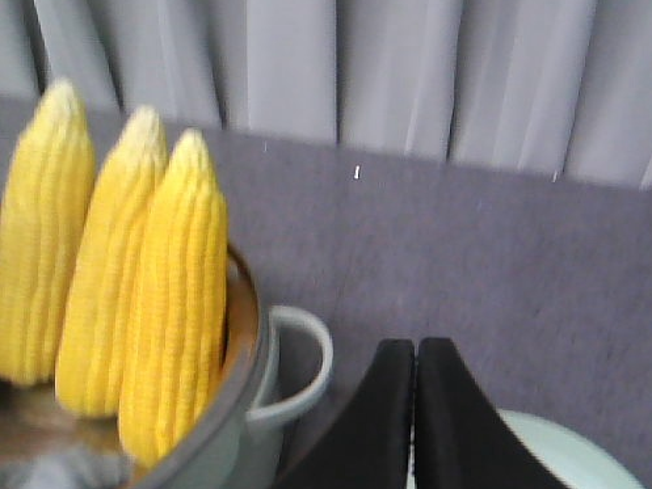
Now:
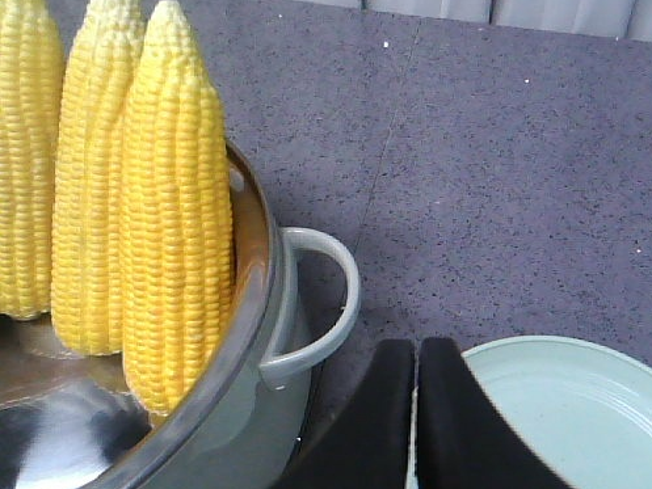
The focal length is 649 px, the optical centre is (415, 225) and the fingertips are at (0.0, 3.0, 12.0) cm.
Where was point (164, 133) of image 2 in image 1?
[180, 230]
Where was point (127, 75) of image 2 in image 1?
[150, 185]
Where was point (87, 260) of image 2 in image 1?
[96, 332]
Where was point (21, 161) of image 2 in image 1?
[49, 251]
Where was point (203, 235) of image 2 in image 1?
[203, 312]
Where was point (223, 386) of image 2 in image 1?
[213, 430]
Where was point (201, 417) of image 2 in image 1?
[191, 456]
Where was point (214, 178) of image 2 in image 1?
[217, 267]
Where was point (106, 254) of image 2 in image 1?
[114, 329]
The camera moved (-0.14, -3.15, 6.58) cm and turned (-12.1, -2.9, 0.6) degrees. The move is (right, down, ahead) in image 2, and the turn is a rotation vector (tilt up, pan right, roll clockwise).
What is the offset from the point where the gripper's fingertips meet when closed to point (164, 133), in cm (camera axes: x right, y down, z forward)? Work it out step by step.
Match in image 1: (180, 230)
Lens distortion: small
Without the rotation = (180, 230) rotated by (12.1, 2.9, -0.6) degrees = (212, 94)
Disparity in x = 212 − 164 = 48 px
Pixels from centre = 212 − 415 = -203 px
Depth = (focal length × move right − pixels from centre × move ahead) / disparity = (649 × (-0.14) − (-203) × 6.58) / 48 = (-90.86 − (-1335.74)) / 48 = 1244.88 / 48 = 25.9 cm
Right of the camera = (x − centre x) × depth / focal length = (164 − 415) × 25.9 / 649 = -10.0 cm
Down from the camera = (y − centre y) × depth / focal length = (133 − 225) × 25.9 / 649 = -3.7 cm
From the fingertips = (right, down, depth) − fingertips = (-10.0, -3.7, 25.9) − (0.0, 3.0, 12.0) = (-10.0, -6.7, 13.9) cm
Would the fingertips close on that exact spot? no
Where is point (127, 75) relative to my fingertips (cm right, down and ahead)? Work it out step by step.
Match in image 1: (150, 185)
Lens distortion: small
Without the rotation = (150, 185) rotated by (12.1, 2.9, -0.6) degrees = (178, 48)
Disparity in x = 178 − 127 = 51 px
Pixels from centre = 178 − 415 = -237 px
Depth = (focal length × move right − pixels from centre × move ahead) / disparity = (649 × (-0.14) − (-237) × 6.58) / 51 = (-90.86 − (-1559.46)) / 51 = 1468.6 / 51 = 28.8 cm
Right of the camera ≈ -12.6 cm
Down from the camera ≈ -6.6 cm
From the fingertips = (right, down, depth) − fingertips = (-12.6, -6.6, 28.8) − (0.0, 3.0, 12.0) = (-12.6, -9.6, 16.8) cm
Would the fingertips close on that exact spot? no
